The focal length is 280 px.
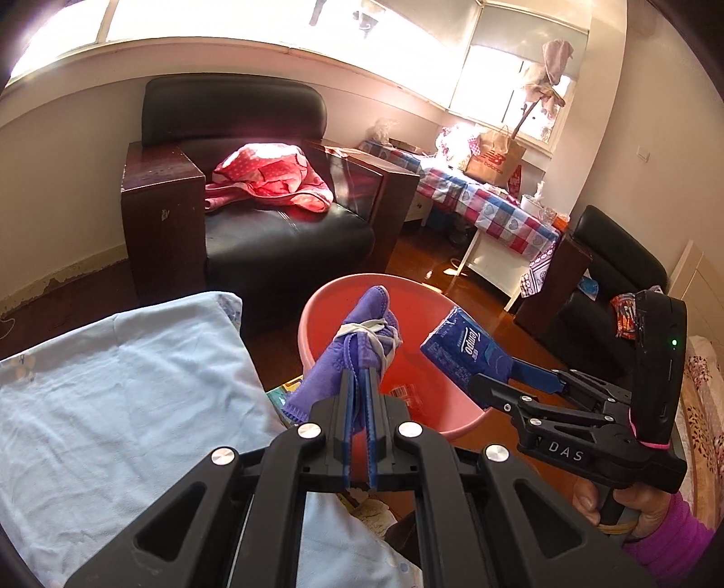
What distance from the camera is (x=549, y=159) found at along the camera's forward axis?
142.3cm

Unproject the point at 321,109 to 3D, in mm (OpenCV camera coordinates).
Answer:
(-172, -879, 1005)

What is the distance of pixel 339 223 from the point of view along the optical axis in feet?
2.775

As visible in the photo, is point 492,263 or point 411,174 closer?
point 411,174

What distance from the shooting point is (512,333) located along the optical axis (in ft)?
4.153

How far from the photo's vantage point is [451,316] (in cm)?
21.1

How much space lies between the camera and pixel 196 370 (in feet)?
0.740

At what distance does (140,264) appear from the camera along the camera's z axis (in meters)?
0.437

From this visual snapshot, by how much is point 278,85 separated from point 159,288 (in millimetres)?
952

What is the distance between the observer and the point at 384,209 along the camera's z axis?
2.917 feet

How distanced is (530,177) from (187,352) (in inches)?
86.34

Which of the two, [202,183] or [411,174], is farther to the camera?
[411,174]

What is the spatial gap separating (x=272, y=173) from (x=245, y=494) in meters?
0.926

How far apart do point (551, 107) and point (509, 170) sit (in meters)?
0.563

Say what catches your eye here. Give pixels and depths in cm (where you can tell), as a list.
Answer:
- pink plastic basin [316, 311]: 29.1 cm
- light blue pillow [113, 398]
- purple face mask [357, 334]: 14.1 cm

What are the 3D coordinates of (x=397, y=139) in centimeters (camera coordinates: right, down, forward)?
(27.0, -122.1, 174.8)

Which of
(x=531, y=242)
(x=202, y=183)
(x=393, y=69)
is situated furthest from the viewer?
(x=393, y=69)

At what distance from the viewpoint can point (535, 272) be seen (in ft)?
3.770
